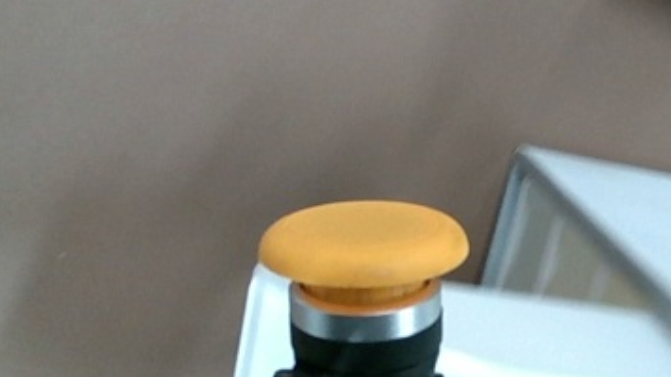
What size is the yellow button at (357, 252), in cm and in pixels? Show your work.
Actual span ≈ 3.9 cm
Edge pixels: (261, 259), (468, 246)
Apparent span = √((468 - 261)² + (259 - 246)²) = 207 px
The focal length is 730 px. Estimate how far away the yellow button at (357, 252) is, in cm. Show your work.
Depth = focal length × actual span / apparent span = 730 × 3.9 / 207 = 13.8 cm
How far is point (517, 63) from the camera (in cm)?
45.6
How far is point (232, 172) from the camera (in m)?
0.46
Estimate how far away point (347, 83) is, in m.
0.45
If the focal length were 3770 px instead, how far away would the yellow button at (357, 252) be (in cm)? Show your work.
Depth = focal length × actual span / apparent span = 3770 × 3.9 / 207 = 71.0 cm
